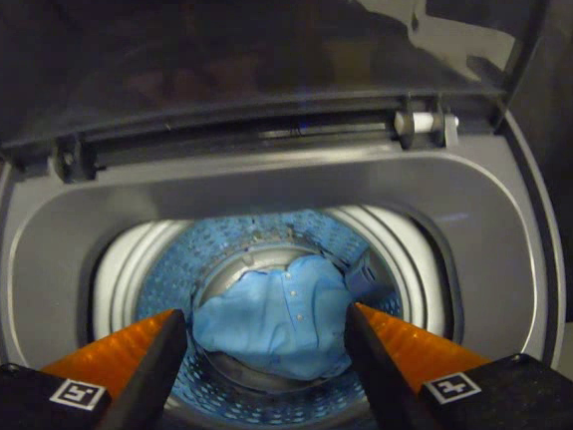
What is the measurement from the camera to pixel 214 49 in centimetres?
13.3

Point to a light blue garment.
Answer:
(274, 320)

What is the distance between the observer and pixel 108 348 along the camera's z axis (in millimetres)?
105

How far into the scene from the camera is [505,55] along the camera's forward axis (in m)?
0.132

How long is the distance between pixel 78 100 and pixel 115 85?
2.8 centimetres

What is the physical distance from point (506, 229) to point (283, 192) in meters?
0.143

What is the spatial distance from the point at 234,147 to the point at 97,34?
0.107m

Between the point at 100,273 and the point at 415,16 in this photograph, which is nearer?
the point at 415,16

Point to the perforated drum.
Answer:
[269, 401]

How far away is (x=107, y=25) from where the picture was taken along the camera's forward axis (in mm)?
109

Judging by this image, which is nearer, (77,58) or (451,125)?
(77,58)

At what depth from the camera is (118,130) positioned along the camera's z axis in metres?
0.170

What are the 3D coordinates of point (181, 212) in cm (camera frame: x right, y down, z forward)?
(-7.2, -0.2, 21.7)

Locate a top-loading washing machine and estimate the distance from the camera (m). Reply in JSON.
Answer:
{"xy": [258, 197], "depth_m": 0.206}

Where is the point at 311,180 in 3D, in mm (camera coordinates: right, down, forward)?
(15, -23, 189)

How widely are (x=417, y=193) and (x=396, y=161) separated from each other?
3.8 centimetres

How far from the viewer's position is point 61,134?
166 millimetres

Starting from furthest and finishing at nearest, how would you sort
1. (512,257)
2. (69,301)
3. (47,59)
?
(69,301) > (512,257) > (47,59)

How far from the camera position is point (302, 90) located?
0.527 ft

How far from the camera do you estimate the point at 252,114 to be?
0.174m
